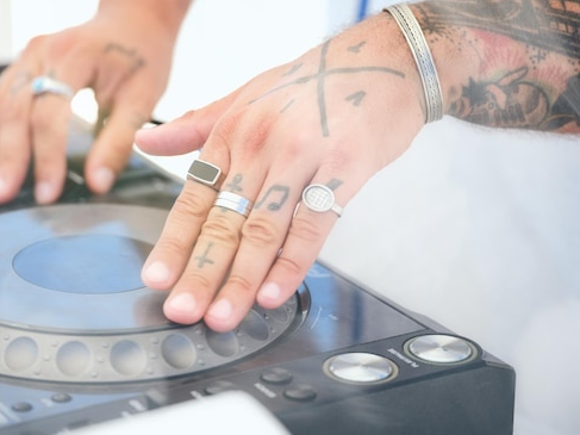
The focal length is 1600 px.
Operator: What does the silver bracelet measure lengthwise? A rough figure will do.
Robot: Around 6 centimeters.
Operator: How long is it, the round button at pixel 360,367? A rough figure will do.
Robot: Around 3 centimeters.
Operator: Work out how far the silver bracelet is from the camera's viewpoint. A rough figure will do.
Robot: Around 75 centimeters.
